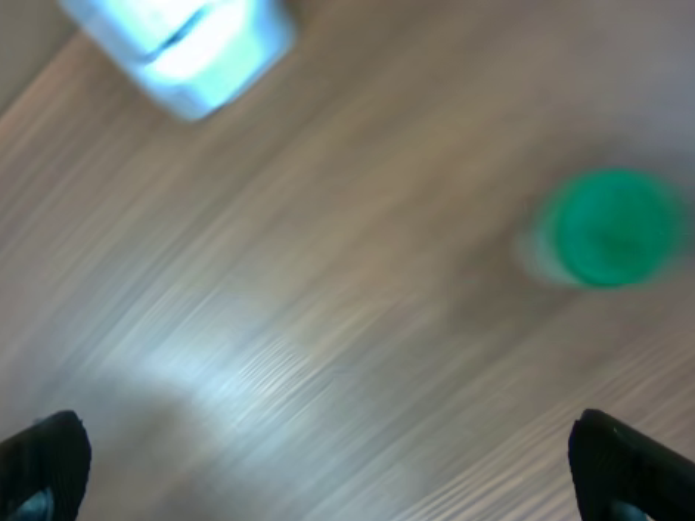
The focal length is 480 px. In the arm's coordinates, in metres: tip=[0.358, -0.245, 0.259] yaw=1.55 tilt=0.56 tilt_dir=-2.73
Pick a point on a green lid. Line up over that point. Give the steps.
Green lid: at (614, 228)
Spot straight below the gripper: (424, 328)
Error right in the picture ≈ 0.101 m
Error up in the picture ≈ 0.062 m
Picture right, in the arm's axes = (cos(yaw), sin(yaw)) = (cos(1.55), sin(1.55)) = (0.021, 1.000)
Picture up, in the arm's axes = (-sin(yaw), cos(yaw)) = (-1.000, 0.021)
Move = error right × picture right + error up × picture up = 0.101 × (0.021, 1.000) + 0.062 × (-1.000, 0.021) = (-0.060, 0.102) m
Target = tip + move = (0.358, -0.245) + (-0.060, 0.102) = (0.298, -0.143) m
Distance to move = √((-0.060)² + 0.102²) = 0.118 m
Lined up before moving (within 0.02 m)? 0.118 ≥ 0.02, so no
